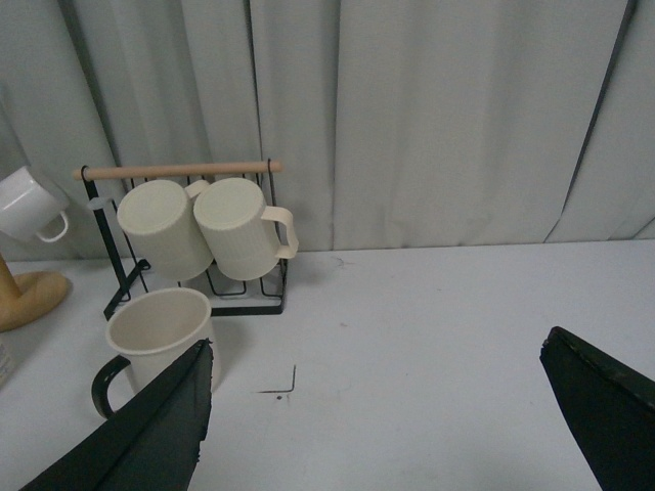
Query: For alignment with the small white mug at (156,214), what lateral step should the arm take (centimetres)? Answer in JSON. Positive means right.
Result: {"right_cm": -18.6}
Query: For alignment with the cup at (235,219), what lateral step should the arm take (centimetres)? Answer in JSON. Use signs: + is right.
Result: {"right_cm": -10.3}
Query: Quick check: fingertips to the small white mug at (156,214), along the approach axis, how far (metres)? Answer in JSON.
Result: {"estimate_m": 0.305}
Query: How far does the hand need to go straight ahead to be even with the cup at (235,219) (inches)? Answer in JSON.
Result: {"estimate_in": 11.8}
